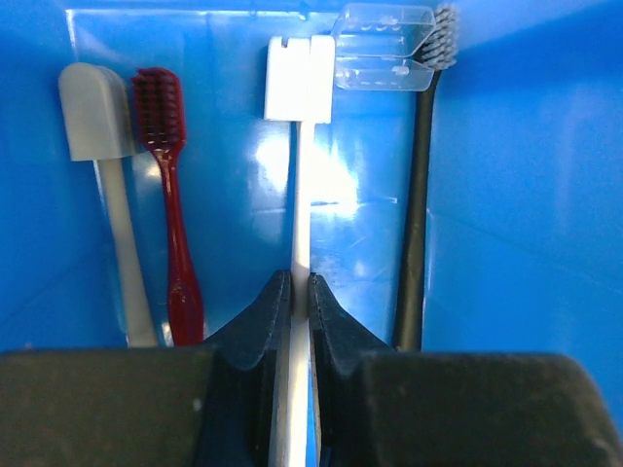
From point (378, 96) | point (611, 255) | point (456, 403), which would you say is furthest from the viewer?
point (378, 96)

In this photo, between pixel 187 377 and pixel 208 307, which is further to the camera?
pixel 208 307

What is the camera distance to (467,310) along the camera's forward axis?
0.14 meters

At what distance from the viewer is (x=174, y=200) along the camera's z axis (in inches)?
5.07

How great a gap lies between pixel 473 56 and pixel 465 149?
3.0 cm

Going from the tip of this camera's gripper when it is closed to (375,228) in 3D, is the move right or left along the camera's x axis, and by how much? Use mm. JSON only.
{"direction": "right", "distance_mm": 30}

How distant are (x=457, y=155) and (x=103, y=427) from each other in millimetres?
138

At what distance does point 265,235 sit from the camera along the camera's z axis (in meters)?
0.14

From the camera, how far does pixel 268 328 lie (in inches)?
3.54

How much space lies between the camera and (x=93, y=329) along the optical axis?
11.9 cm

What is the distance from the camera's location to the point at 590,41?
3.47 inches

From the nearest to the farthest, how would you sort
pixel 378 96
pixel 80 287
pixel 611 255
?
pixel 611 255 → pixel 80 287 → pixel 378 96

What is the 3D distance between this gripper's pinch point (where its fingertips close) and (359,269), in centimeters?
2.6

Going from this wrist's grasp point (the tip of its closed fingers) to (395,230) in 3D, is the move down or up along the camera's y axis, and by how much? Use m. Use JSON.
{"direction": "up", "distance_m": 0.021}

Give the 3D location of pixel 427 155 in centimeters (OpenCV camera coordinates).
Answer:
(4.7, -3.1, 14.5)

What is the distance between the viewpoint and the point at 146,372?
33mm

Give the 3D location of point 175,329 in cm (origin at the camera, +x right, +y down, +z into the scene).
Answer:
(-4.7, 3.4, 14.0)

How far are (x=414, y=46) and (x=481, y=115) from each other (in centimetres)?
3.3

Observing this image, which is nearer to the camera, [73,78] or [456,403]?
[456,403]

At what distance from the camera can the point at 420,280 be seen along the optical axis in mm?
158

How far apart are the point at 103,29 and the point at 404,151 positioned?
0.357 ft

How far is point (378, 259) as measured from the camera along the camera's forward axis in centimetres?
15.7

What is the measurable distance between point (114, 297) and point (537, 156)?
0.14 meters

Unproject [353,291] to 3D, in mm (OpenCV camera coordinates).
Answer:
(21, 23, 160)

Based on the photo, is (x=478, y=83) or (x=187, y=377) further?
(x=478, y=83)

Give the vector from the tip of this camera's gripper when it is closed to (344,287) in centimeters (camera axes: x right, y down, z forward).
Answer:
(1.8, 0.3, 0.9)

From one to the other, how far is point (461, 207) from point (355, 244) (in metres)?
0.04
